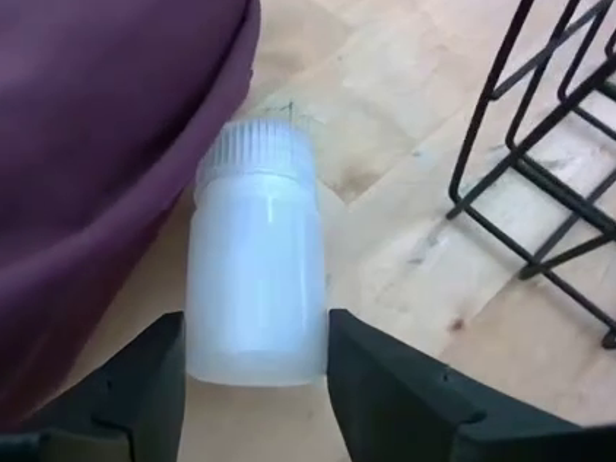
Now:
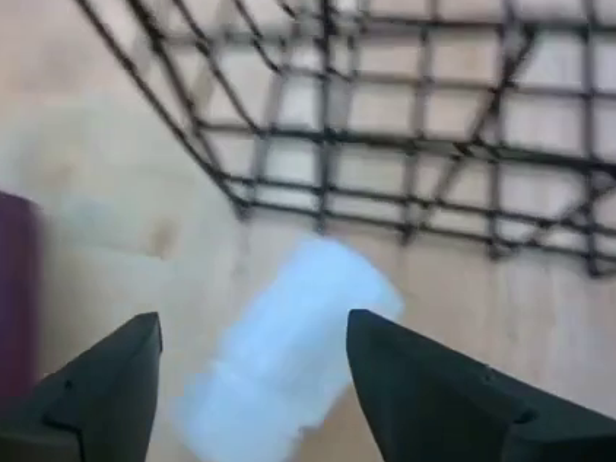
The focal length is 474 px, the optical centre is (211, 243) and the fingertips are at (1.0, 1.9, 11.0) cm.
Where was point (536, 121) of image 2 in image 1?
out of view
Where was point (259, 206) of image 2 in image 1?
[471, 214]
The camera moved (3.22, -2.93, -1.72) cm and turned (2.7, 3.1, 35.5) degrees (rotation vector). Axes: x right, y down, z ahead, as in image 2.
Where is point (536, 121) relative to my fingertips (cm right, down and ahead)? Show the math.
In image 1: out of view, so can't triangulate
Depth ≈ 15.7 cm
Right of the camera = (x − centre x) × depth / focal length = (536 − 211) × 15.7 / 474 = 10.8 cm
Down from the camera = (y − centre y) × depth / focal length = (121 − 243) × 15.7 / 474 = -4.0 cm
Offset = (right, down, depth) − fingertips = (10.8, -4.0, 15.7) − (1.0, 1.9, 11.0) = (9.8, -5.9, 4.7) cm
Is that point where the fingertips would close? no
